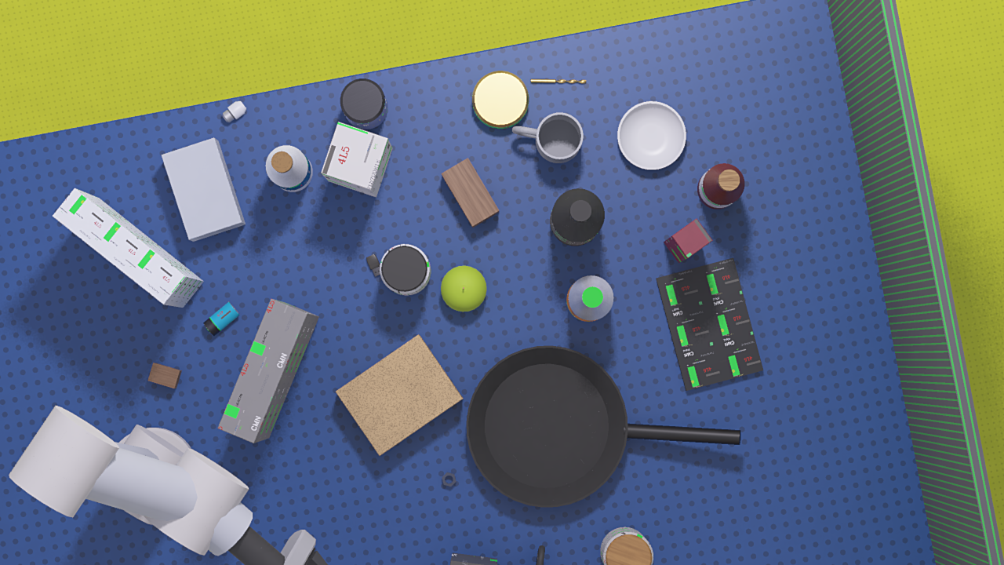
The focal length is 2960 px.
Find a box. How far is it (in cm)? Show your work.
Pixel: (268, 372)
Opposite edges: (241, 437), (295, 306)
Size in the image = √((295 - 241)² + (437 - 306)²) = 142 px
Real size ≈ 19.8 cm
Depth = focal length · real size / size in the image = 2960 · 19.8 / 142 = 412.7 cm
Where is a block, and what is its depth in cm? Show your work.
Pixel: (470, 192)
Opposite edges: (454, 165), (485, 219)
Size in the image = √((485 - 454)² + (219 - 165)²) = 62 px
Real size ≈ 9.2 cm
Depth = focal length · real size / size in the image = 2960 · 9.2 / 62 = 439.2 cm
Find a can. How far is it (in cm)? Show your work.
Pixel: (364, 103)
Opposite edges: (352, 80), (375, 126)
Size in the image = √((375 - 352)² + (126 - 80)²) = 51 px
Real size ≈ 7.4 cm
Depth = focal length · real size / size in the image = 2960 · 7.4 / 51 = 429.5 cm
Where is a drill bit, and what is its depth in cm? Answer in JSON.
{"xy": [556, 81], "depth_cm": 443.7}
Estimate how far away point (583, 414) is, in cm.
442.7
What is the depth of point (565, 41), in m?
4.45
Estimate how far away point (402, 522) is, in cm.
442.6
